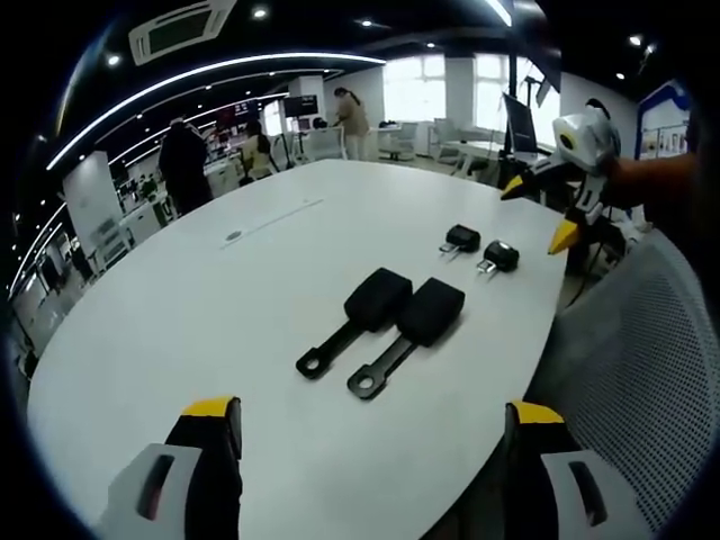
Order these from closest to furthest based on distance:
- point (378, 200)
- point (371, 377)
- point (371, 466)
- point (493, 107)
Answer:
point (371, 466) → point (371, 377) → point (378, 200) → point (493, 107)

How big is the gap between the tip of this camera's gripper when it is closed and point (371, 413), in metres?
0.091

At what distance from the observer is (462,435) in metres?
0.165

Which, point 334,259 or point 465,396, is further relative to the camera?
point 334,259

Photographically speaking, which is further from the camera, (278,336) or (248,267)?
(248,267)

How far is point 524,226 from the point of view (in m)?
0.433

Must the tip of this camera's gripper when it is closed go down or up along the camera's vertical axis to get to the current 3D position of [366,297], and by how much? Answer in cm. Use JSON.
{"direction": "up", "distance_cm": 4.8}

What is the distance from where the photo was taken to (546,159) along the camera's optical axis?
24.3cm

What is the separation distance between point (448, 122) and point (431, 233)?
3.729 metres

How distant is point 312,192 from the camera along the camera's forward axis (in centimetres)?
61.7

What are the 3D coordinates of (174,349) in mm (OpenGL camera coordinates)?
(-271, -85, -240)

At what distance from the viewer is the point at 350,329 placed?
25.7 cm

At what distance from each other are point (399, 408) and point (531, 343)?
0.553 ft

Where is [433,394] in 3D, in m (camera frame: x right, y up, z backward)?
(0.058, -0.098, -0.199)

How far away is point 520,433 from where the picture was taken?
66 mm

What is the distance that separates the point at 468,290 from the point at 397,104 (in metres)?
4.996

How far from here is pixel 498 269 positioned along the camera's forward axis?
32.8cm

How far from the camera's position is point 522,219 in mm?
458

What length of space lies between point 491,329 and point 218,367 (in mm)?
318

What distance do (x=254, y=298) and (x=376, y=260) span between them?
18.6cm

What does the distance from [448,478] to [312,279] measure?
292mm

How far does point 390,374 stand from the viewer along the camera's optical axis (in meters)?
0.218

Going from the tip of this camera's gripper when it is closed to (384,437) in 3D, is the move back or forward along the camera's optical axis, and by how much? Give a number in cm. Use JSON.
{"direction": "forward", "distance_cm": 5.7}

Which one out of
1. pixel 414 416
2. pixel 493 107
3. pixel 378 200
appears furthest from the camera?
pixel 493 107

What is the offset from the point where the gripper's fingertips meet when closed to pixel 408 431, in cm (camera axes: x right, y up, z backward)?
(2.9, -6.3, -5.9)

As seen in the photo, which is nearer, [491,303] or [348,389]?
[348,389]

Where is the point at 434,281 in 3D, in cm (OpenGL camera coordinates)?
(7.5, 0.7, -27.1)
